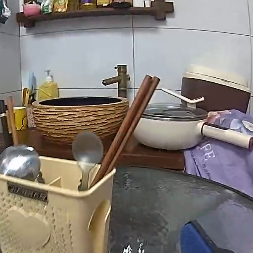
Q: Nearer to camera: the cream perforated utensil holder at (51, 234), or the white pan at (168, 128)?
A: The cream perforated utensil holder, it seems.
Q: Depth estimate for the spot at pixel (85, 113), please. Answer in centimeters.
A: Around 86.1 cm.
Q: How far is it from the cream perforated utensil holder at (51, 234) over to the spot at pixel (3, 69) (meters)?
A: Roughly 1.084 m in a straight line.
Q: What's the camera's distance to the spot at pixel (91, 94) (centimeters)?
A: About 127.9 cm.
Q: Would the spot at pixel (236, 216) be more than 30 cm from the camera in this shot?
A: yes
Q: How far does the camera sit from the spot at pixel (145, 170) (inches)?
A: I'd estimate 27.9 in.
